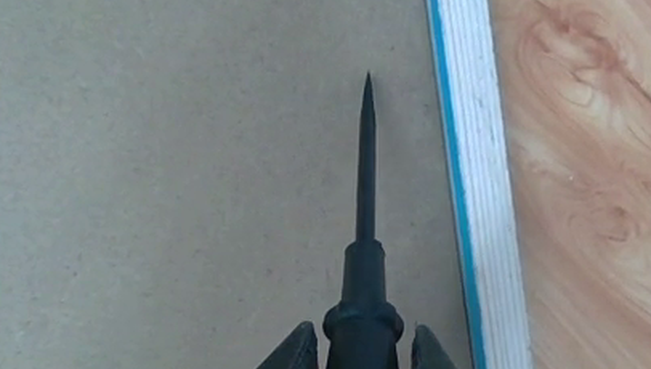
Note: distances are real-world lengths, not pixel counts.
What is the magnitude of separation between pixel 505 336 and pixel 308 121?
3.46 inches

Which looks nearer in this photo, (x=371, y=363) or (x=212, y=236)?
(x=371, y=363)

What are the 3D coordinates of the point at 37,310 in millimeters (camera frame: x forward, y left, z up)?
(190, 76, -34)

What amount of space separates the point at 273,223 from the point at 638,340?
0.415 feet

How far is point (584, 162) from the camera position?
220 millimetres

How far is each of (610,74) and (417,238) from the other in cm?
8.5

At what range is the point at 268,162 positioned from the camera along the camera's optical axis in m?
0.208

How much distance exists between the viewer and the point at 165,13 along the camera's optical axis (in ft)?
0.684

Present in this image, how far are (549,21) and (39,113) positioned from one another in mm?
155

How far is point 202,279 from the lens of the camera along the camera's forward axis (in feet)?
0.659

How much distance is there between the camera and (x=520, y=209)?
217 millimetres

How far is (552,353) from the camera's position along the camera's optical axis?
8.40 inches

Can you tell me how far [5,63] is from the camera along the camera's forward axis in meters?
0.196

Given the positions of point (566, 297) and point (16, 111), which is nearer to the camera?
point (16, 111)

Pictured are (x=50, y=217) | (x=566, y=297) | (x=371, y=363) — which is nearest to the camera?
(x=371, y=363)

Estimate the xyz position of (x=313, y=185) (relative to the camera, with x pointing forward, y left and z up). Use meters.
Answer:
(0.209, 0.003, -0.001)

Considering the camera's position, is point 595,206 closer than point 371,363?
No

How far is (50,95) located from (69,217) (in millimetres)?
33

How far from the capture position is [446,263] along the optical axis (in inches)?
8.32

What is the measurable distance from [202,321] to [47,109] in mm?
71

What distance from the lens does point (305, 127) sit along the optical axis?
0.210 m

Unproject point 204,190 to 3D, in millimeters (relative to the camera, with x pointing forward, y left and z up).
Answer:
(204, 34, -2)

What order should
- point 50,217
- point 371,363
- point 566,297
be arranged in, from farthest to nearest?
point 566,297 > point 50,217 > point 371,363
